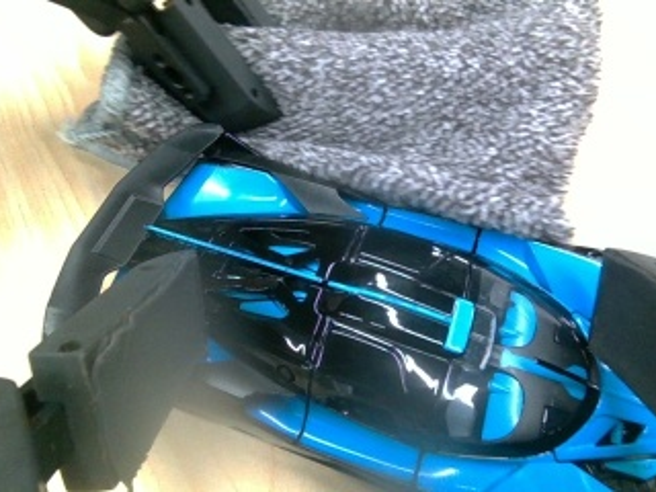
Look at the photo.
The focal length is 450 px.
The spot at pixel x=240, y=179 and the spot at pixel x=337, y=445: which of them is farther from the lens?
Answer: The spot at pixel x=240, y=179
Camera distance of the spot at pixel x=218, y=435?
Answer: 4.5 in
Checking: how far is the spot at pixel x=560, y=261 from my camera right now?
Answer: 3.8 in
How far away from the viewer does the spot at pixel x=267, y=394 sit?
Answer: 3.8 in
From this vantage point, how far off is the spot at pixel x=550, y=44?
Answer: 4.7 in
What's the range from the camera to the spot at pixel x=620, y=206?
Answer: 5.3 in
